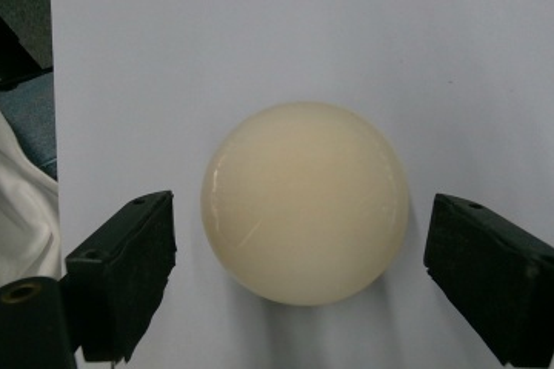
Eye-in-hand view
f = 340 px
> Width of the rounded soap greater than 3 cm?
yep
